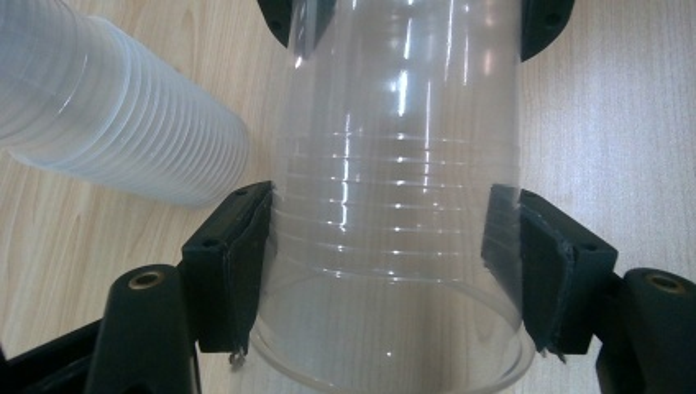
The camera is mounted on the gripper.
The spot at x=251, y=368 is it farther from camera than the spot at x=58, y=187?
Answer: No.
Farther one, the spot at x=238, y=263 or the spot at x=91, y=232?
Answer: The spot at x=91, y=232.
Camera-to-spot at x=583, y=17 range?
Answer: 186 millimetres.
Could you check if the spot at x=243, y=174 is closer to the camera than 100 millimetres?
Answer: No.
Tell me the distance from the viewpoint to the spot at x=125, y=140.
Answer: 153 millimetres.
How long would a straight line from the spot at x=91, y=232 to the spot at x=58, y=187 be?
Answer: 56 millimetres.
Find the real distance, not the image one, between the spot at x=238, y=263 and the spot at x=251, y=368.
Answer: 149 millimetres.
